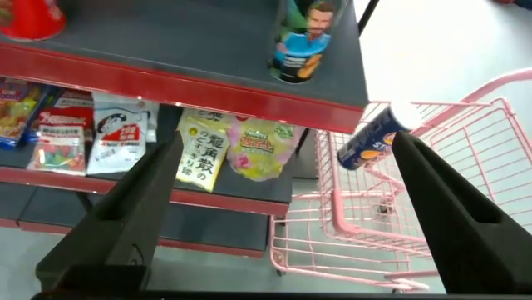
**Question:** Not the length, the width: how wide is the white lid? A rough figure will do.
**Answer:** 0.05 meters

